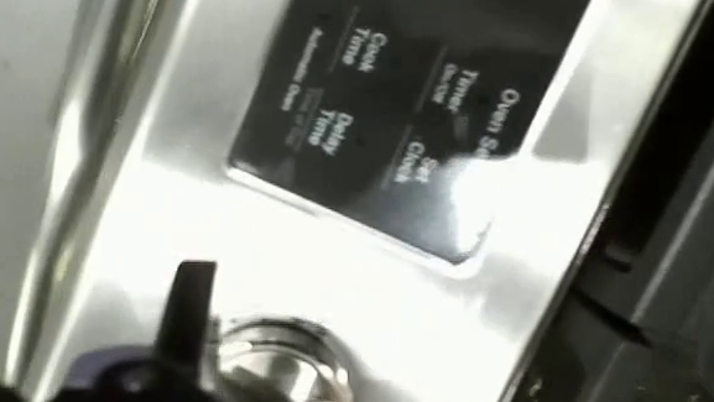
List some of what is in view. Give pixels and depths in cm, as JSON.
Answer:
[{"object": "dark control display", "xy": [470, 9], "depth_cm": 25.6}]

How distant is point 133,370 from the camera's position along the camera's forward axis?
0.379 feet

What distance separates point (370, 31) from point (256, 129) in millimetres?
42

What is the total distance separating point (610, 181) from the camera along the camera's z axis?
0.264m

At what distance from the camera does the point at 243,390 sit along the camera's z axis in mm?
257

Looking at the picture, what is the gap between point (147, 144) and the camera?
0.847ft

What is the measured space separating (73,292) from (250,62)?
8.8 cm

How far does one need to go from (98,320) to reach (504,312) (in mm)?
121

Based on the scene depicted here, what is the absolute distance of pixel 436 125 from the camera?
26.2 centimetres

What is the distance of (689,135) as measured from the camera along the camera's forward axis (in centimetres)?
26.4

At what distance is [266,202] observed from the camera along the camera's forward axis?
26.5cm

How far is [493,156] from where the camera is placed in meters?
0.264

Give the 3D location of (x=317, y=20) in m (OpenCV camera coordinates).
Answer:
(-0.011, -0.051, 0.254)

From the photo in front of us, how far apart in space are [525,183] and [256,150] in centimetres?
7.8

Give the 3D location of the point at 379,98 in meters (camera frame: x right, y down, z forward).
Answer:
(0.006, -0.029, 0.260)
